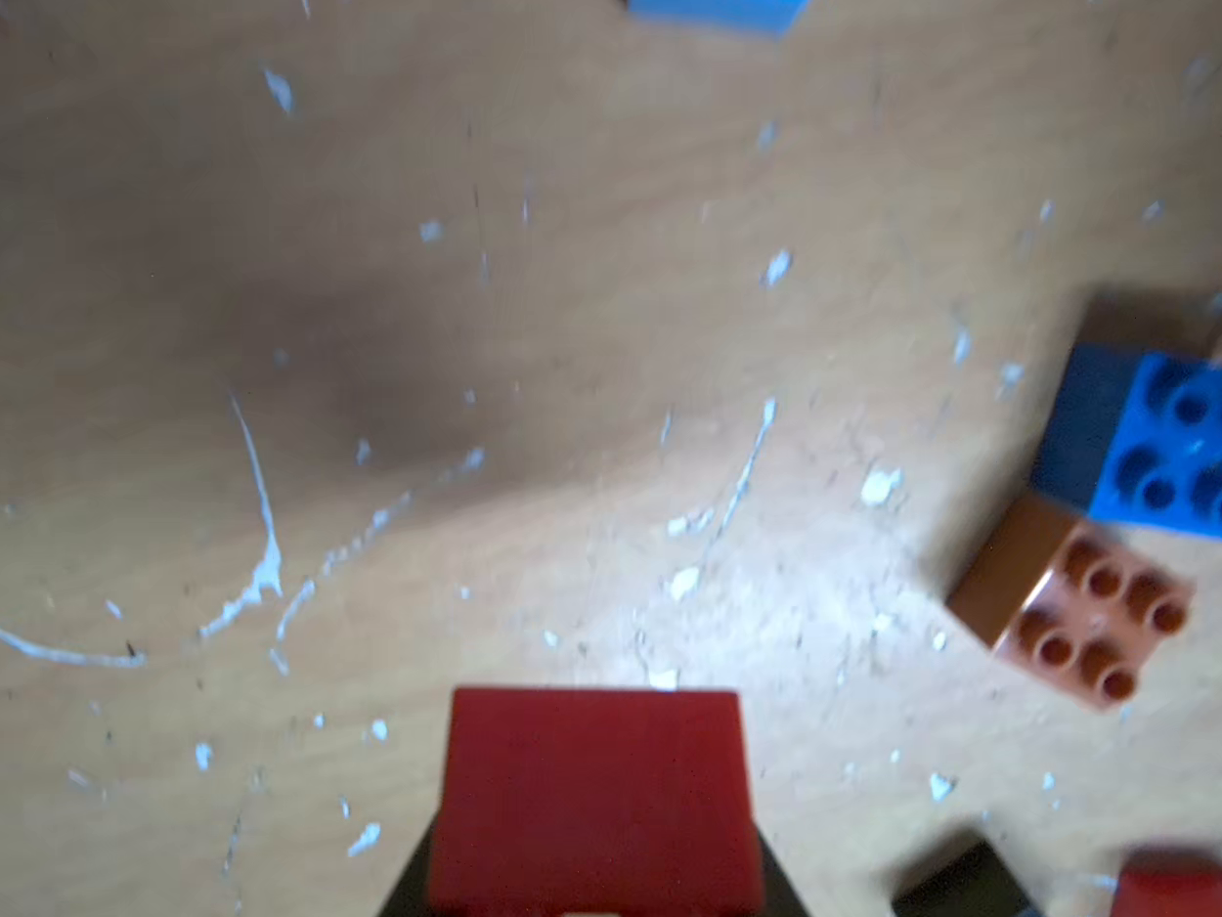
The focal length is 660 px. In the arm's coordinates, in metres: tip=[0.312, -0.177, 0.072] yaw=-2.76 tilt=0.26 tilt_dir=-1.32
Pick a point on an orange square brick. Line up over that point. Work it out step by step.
Orange square brick: pixel (1060, 598)
Spot straight below the gripper: (567, 608)
Offset right in the image ≈ 0.103 m
Offset up in the image ≈ 0.010 m
Image right, in the arm's axes = (cos(yaw), sin(yaw)) = (cos(-2.76), sin(-2.76)) = (-0.928, -0.372)
Image up, in the arm's axes = (-sin(yaw), cos(yaw)) = (0.372, -0.928)
Move = offset right * image right + offset up * image up = 0.103 * (-0.928, -0.372) + 0.010 * (0.372, -0.928) = (-0.092, -0.048) m
Target = tip + move = (0.312, -0.177) + (-0.092, -0.048) = (0.220, -0.225) m
Distance to move = sqrt((-0.092)^2 + (-0.048)^2) = 0.104 m
Lined up before the move (within 0.02 m)? 0.104 >= 0.02, so no
